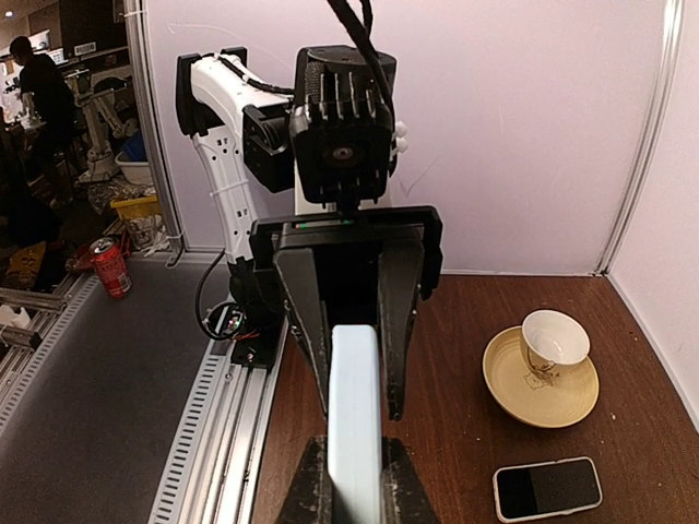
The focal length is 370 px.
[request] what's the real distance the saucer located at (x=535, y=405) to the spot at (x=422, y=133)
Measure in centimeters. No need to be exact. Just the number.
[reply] 49
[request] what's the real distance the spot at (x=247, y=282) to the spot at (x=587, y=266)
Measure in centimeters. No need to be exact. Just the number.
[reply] 78
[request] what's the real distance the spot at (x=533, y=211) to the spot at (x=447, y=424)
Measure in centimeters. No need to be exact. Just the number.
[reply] 48
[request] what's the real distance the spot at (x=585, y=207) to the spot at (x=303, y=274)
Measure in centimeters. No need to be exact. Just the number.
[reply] 77
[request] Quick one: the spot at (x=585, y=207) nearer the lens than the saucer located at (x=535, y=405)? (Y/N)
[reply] N
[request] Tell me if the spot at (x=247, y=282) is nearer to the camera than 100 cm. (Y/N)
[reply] Y
